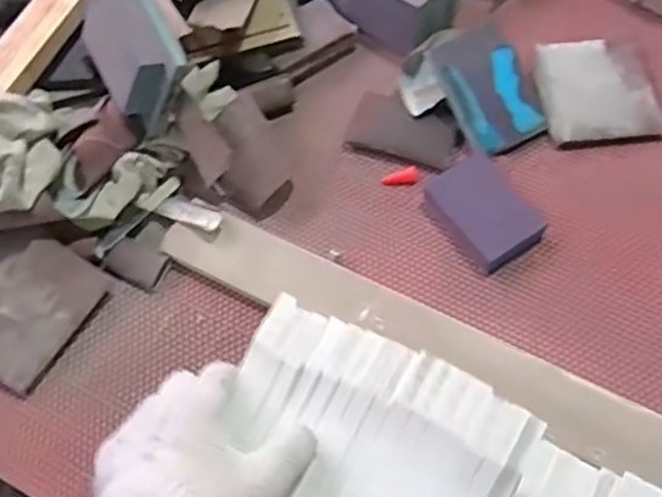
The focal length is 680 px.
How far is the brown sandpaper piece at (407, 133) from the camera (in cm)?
68.2
